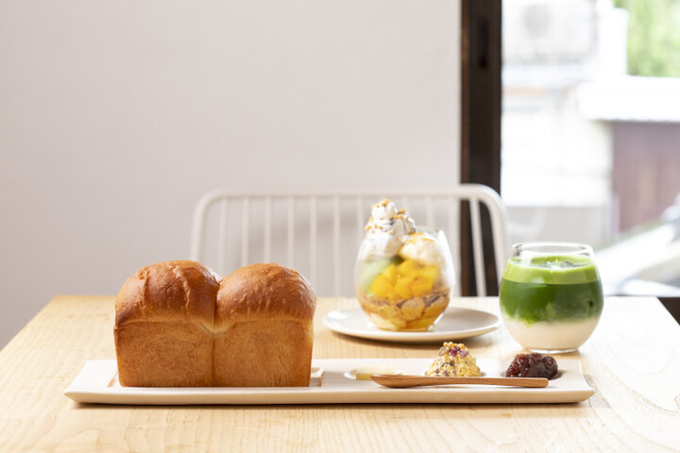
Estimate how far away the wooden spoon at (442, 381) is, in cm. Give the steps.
Opposite edges: (373, 381), (548, 381)
Real span across the view ≈ 13.4 cm
Apparent span = 548 - 373 = 175 px
Focal length ≈ 1330 px
Depth = focal length * real span / apparent span = 1330 * 13.4 / 175 = 101.8 cm
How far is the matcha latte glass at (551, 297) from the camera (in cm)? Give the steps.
Opposite edges: (551, 242), (551, 353)
Real span across the view ≈ 9.5 cm
Apparent span = 353 - 242 = 111 px
Depth = focal length * real span / apparent span = 1330 * 9.5 / 111 = 113.8 cm
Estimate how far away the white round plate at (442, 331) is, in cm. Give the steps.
Opposite edges: (326, 327), (501, 323)
Real span across the view ≈ 16.3 cm
Apparent span = sqrt((501 - 326)^2 + (327 - 323)^2) = 175 px
Depth = focal length * real span / apparent span = 1330 * 16.3 / 175 = 123.9 cm
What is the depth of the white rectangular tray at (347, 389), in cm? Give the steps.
Opposite edges: (71, 382), (587, 382)
Real span across the view ≈ 38.9 cm
Apparent span = 587 - 71 = 516 px
Depth = focal length * real span / apparent span = 1330 * 38.9 / 516 = 100.3 cm
